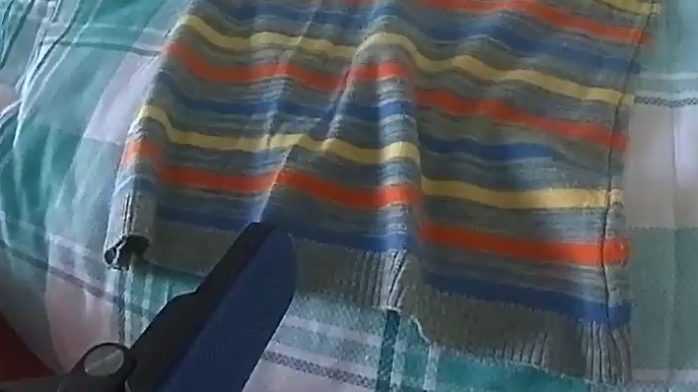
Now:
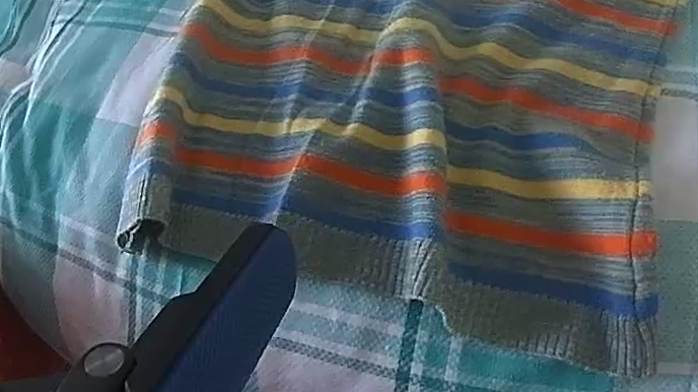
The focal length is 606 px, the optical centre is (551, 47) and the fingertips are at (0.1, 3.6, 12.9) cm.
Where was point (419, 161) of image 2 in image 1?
[394, 173]
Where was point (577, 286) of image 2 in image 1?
[551, 294]
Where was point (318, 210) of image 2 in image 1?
[297, 224]
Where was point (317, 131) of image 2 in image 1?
[296, 146]
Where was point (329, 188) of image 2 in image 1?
[307, 202]
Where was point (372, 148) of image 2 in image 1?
[348, 162]
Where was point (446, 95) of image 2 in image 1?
[420, 108]
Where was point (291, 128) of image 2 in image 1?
[270, 144]
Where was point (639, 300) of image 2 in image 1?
[612, 308]
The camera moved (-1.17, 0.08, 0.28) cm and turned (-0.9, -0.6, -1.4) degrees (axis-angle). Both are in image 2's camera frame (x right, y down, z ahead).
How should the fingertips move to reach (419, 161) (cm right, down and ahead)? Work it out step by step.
Same point in image 1: (394, 173)
Lens distortion: too large to triangulate
Depth by eye ≈ 28.7 cm
Right of the camera ≈ -6.5 cm
Down from the camera ≈ 5.5 cm
From the fingertips = (right, down, depth) - fingertips = (-6.5, 5.5, 28.7) - (0.1, 3.6, 12.9) = (-6.6, 1.9, 15.8) cm
Is that point where the fingertips would close? no
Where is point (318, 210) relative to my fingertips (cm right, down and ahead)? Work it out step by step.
Same point in image 1: (297, 224)
Lens distortion: too large to triangulate
Depth by eye ≈ 27.8 cm
Right of the camera ≈ -11.6 cm
Down from the camera ≈ 8.1 cm
From the fingertips = (right, down, depth) - fingertips = (-11.6, 8.1, 27.8) - (0.1, 3.6, 12.9) = (-11.7, 4.5, 14.9) cm
Is that point where the fingertips would close? no
